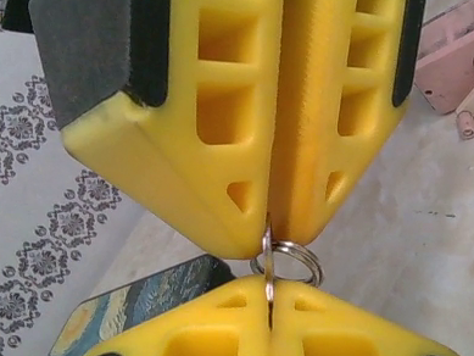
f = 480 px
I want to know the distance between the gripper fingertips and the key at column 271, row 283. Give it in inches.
~0.4 inches
